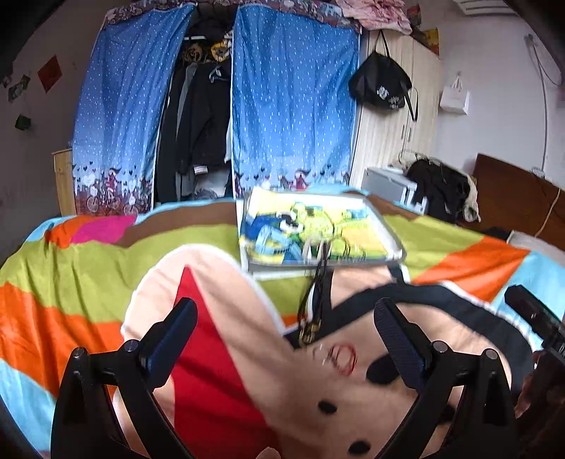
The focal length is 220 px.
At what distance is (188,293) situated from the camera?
12.83 inches

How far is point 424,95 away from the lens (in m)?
1.018

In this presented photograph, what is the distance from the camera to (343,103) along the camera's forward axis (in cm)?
96.2

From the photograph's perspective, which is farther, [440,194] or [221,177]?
[221,177]

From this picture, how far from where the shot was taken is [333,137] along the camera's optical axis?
1012 mm

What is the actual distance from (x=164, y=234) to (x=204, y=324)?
223mm

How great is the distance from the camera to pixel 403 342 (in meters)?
0.072

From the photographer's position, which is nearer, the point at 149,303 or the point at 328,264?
the point at 149,303

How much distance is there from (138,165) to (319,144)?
93.3 cm

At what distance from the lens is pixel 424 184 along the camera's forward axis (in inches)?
33.81

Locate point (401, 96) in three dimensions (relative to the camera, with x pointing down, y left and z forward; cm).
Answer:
(-71.5, -59.8, 80.5)

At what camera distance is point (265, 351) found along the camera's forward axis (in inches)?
11.48

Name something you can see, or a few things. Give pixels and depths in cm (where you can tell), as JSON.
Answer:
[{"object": "black cord necklace", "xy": [316, 293]}, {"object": "colourful cartoon blanket", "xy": [88, 268]}, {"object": "red string bracelet", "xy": [344, 358]}, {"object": "wooden cabinet", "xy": [399, 134], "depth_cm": 112.7}, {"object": "clear tray", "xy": [396, 260]}, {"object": "blue curtained wardrobe", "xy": [293, 106], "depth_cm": 95.4}]

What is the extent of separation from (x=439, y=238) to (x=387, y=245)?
0.224 meters

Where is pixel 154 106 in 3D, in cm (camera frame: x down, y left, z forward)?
(-62.8, 61.9, 75.6)

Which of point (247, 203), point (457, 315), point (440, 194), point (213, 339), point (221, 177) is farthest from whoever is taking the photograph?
point (221, 177)

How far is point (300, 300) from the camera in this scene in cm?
37.1

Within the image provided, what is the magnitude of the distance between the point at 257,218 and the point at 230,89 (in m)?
0.820
